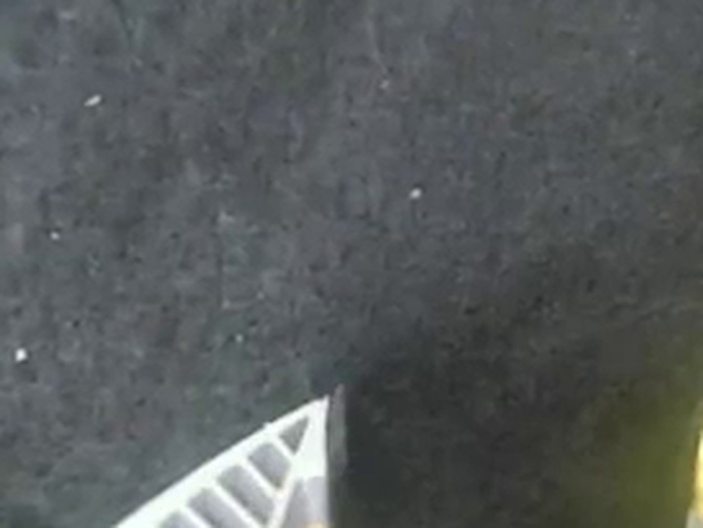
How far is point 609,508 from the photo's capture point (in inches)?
4.98

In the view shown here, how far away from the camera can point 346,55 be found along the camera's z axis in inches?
4.52

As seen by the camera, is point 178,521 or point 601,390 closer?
point 178,521

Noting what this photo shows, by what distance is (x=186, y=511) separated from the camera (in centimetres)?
10.0

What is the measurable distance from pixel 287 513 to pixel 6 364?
39 mm

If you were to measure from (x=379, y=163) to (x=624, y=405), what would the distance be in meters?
0.04

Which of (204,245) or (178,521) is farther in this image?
(204,245)

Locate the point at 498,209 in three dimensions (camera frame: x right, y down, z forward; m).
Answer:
(0.015, -0.006, 0.118)

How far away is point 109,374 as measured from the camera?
0.12 metres

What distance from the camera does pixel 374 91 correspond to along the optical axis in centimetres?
11.6

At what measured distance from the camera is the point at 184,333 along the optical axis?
0.12 metres

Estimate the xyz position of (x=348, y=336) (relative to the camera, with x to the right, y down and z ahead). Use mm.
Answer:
(0, 8, 122)

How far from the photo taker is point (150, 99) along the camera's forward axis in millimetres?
116

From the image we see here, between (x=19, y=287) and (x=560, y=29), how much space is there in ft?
0.20

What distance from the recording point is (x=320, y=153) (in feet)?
0.39

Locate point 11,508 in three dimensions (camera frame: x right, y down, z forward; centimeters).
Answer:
(-3.6, 2.6, 12.8)

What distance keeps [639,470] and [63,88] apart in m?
0.07

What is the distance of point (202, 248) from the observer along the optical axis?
4.73 inches

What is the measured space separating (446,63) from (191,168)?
0.03 m

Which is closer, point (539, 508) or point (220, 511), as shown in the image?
point (220, 511)
